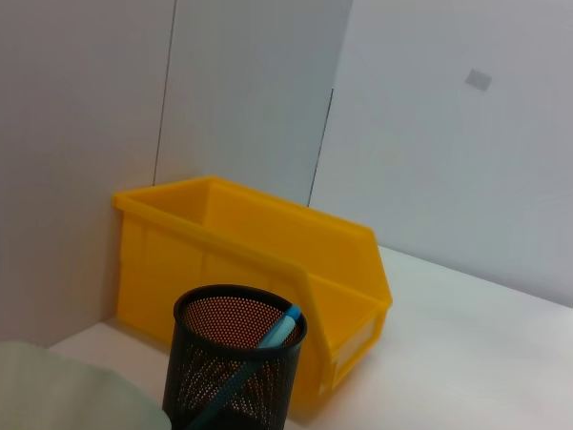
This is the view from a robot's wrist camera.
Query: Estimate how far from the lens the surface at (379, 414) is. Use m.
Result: 0.468 meters
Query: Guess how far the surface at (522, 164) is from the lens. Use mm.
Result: 791 millimeters
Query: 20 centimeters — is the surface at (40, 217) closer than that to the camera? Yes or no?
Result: no
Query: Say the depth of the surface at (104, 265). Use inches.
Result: 19.9 inches
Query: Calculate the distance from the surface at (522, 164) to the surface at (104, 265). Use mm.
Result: 567 millimeters
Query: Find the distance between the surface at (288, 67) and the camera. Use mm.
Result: 710 millimeters
